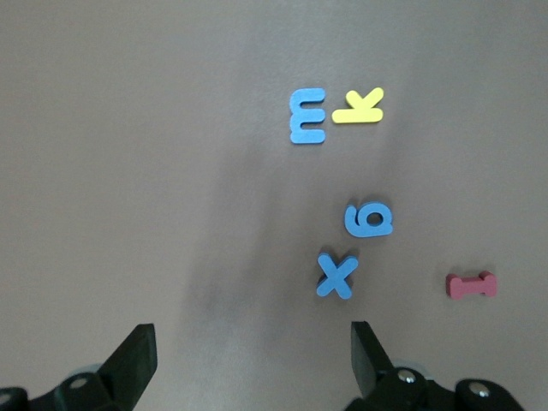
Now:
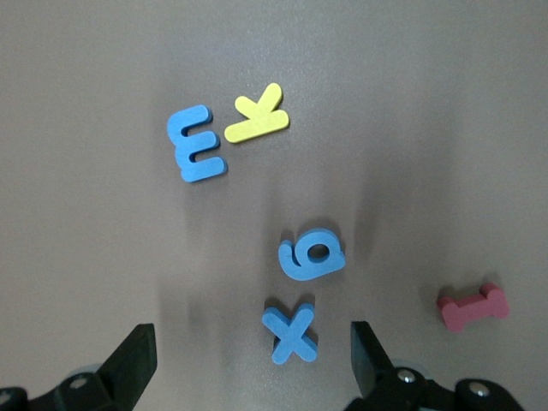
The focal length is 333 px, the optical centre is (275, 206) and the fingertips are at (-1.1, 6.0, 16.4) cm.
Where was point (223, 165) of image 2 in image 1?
[324, 137]
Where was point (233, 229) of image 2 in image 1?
[314, 186]
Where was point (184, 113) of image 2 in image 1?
[307, 91]
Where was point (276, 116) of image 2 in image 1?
[373, 112]
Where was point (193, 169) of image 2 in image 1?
[300, 134]
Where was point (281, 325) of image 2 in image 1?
[332, 266]
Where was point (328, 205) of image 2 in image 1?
[391, 185]
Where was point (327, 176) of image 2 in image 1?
[395, 163]
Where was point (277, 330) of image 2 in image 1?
[327, 270]
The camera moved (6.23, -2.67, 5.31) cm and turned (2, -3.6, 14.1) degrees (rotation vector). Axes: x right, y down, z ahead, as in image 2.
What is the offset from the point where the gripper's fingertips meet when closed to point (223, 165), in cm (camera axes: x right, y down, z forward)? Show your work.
Match in image 1: (324, 137)
Lens distortion: small
Without the rotation = (324, 137) rotated by (-2, 3.6, -14.1) degrees = (328, 136)
Disparity in x = 328 - 223 = 105 px
Pixels from centre = 328 - 275 = 53 px
Depth = (focal length · move right - pixels from centre · move ahead) / disparity = (333 · 6.23 - 53 · 5.31) / 105 = (2074.59 - 281.43) / 105 = 1793.16 / 105 = 17.1 cm
Right of the camera = (x - centre x) · depth / focal length = (223 - 275) · 17.1 / 333 = -2.7 cm
Down from the camera = (y - centre y) · depth / focal length = (165 - 206) · 17.1 / 333 = -2.1 cm
Offset = (right, down, depth) - fingertips = (-2.7, -2.1, 17.1) - (-1.1, 6.0, 16.4) = (-1.6, -8.1, 0.7) cm
Would the fingertips close on that exact spot? no
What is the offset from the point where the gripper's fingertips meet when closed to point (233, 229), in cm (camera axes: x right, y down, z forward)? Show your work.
Match in image 1: (314, 186)
Lens distortion: small
Without the rotation = (314, 186) rotated by (-2, 3.6, -14.1) degrees = (330, 186)
Disparity in x = 330 - 233 = 97 px
Pixels from centre = 330 - 275 = 55 px
Depth = (focal length · move right - pixels from centre · move ahead) / disparity = (333 · 6.23 - 55 · 5.31) / 97 = (2074.59 - 292.05) / 97 = 1782.54 / 97 = 18.4 cm
Right of the camera = (x - centre x) · depth / focal length = (233 - 275) · 18.4 / 333 = -2.3 cm
Down from the camera = (y - centre y) · depth / focal length = (229 - 206) · 18.4 / 333 = 1.3 cm
Offset = (right, down, depth) - fingertips = (-2.3, 1.3, 18.4) - (-1.1, 6.0, 16.4) = (-1.2, -4.7, 2.0) cm
Would the fingertips close on that exact spot? no
